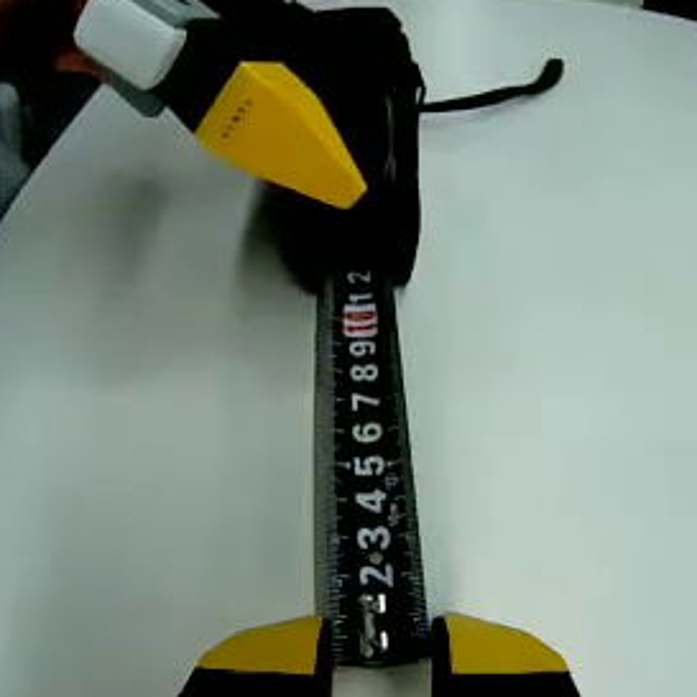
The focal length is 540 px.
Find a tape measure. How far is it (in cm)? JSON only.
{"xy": [374, 606], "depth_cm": 10.9}
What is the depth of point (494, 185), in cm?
23.4
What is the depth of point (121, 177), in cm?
26.0
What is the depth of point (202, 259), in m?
0.214
